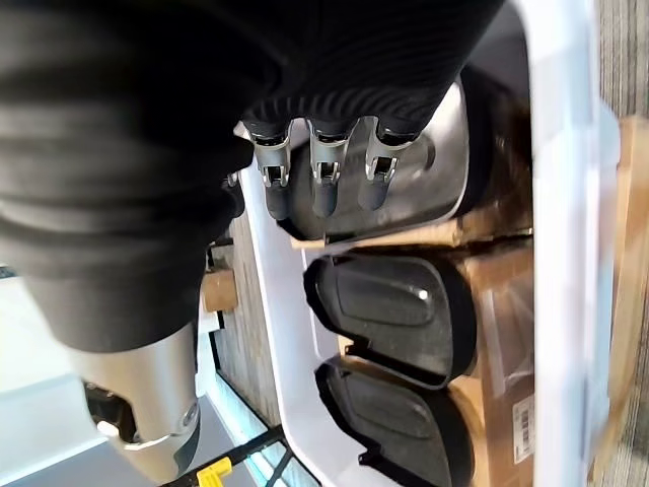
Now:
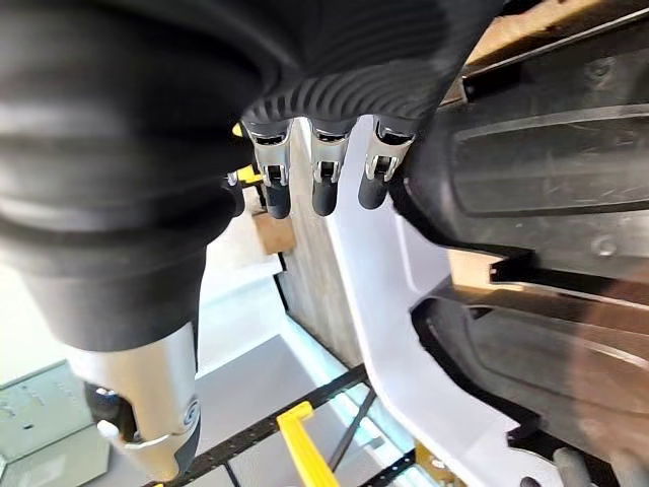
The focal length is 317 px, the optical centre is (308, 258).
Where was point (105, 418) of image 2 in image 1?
on the gripper
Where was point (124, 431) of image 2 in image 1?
on the gripper
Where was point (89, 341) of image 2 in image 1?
on the gripper
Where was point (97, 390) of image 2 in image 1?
on the gripper
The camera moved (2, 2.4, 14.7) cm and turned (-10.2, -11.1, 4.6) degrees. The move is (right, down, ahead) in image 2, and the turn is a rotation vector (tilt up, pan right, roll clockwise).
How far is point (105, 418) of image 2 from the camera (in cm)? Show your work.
Same point in image 1: it moves with the camera, so can't triangulate
Depth by eye ≈ 7.0 cm
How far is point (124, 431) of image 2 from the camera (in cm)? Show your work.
Same point in image 1: it moves with the camera, so can't triangulate
Depth by eye ≈ 7.2 cm
